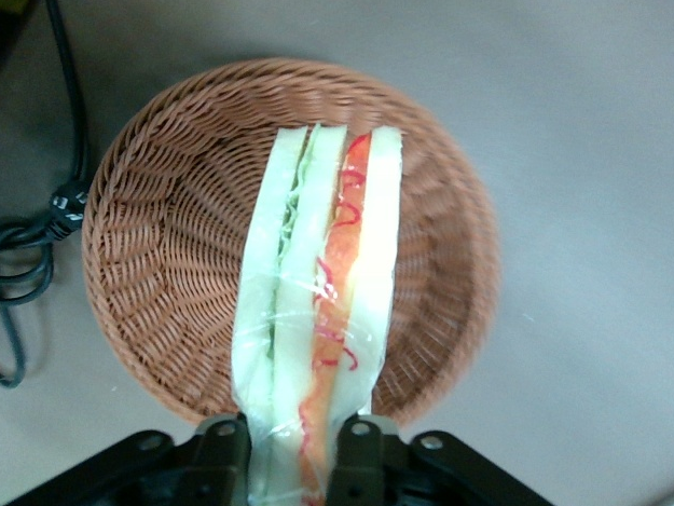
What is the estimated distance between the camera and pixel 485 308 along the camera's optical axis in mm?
294

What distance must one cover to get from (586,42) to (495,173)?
104 mm

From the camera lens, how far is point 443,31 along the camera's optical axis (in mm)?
294

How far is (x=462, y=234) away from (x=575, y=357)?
0.590 feet

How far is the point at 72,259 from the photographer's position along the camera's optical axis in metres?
0.36

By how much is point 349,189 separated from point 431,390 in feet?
0.73

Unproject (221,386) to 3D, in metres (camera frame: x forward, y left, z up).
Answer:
(0.352, 0.098, -0.113)

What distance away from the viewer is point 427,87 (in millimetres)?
305

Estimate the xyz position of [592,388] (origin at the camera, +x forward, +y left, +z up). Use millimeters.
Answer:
(375, -232, -123)

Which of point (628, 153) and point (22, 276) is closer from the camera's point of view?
point (628, 153)

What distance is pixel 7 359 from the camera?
0.39 m

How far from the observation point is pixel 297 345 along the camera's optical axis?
0.13m

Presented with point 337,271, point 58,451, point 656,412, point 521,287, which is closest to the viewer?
point 337,271

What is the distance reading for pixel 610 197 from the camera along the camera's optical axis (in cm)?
32.3

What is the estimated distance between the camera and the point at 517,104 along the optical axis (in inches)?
12.05

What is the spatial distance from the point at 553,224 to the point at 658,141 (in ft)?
0.30

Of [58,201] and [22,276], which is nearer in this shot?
[58,201]

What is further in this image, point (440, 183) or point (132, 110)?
point (132, 110)

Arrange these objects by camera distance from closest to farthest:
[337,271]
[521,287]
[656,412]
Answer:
[337,271] < [521,287] < [656,412]

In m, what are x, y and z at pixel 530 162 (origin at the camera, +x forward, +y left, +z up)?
(0.318, -0.147, 0.069)

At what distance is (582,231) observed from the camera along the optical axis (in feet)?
1.09

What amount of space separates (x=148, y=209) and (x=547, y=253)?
1.036ft

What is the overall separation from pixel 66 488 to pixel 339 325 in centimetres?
7.7
